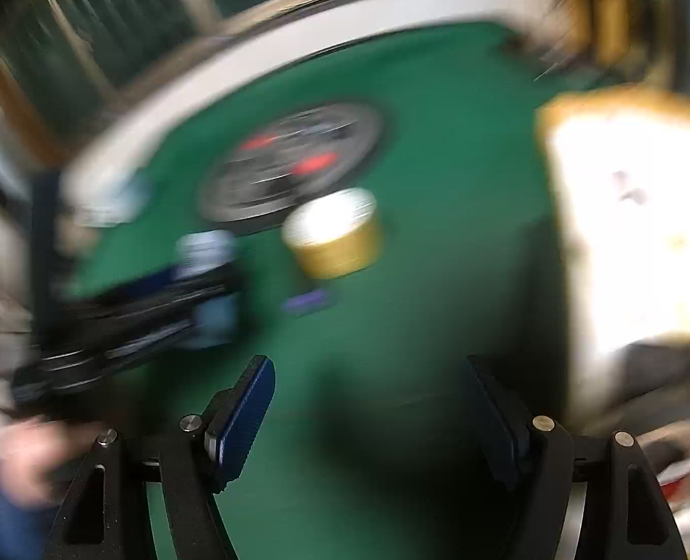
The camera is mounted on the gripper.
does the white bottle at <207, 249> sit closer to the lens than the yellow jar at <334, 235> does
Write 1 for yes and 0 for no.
0
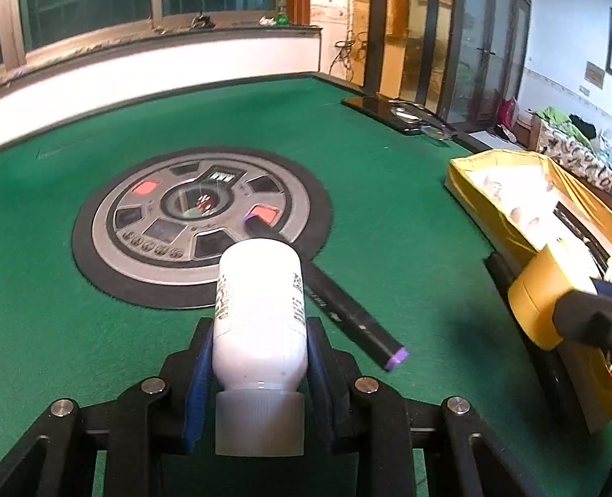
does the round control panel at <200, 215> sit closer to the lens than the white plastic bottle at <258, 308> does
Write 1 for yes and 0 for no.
0
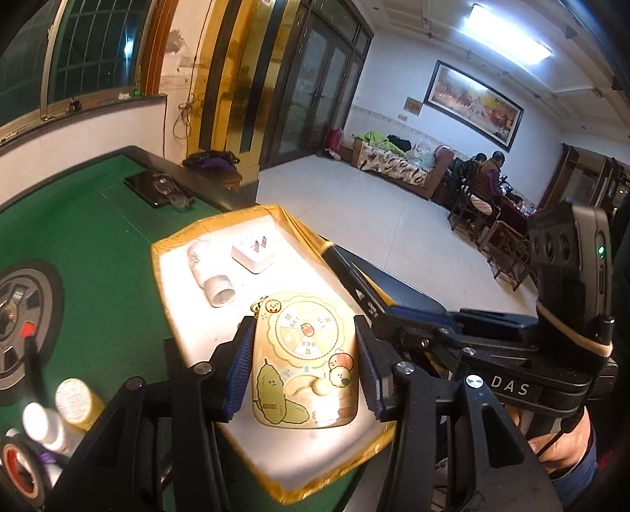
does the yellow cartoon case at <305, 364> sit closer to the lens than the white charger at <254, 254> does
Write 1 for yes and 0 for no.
1
